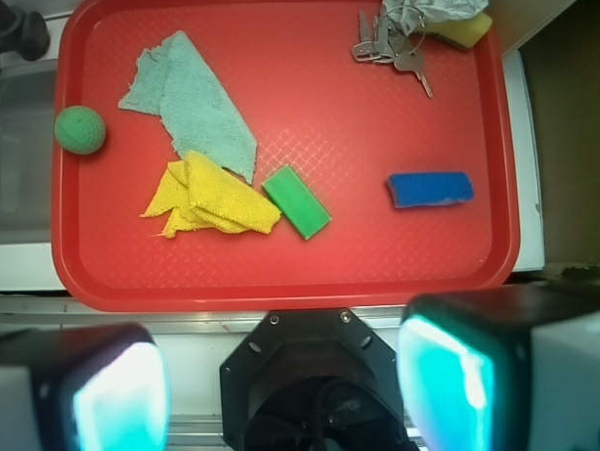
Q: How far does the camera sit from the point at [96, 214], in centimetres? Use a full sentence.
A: Along the camera's viewing axis, the point at [96, 214] is 26.8 centimetres out.
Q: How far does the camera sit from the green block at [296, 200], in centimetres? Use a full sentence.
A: Looking through the camera, the green block at [296, 200] is about 26.7 centimetres away.
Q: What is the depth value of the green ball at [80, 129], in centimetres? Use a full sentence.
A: The distance from the camera to the green ball at [80, 129] is 23.6 centimetres.
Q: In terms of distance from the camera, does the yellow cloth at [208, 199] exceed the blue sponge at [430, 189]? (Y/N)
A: N
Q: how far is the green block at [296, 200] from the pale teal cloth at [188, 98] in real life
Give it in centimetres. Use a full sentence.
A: Measured in 3D, the distance from the pale teal cloth at [188, 98] to the green block at [296, 200] is 13.0 centimetres.
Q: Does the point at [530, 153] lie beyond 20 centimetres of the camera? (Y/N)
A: Y
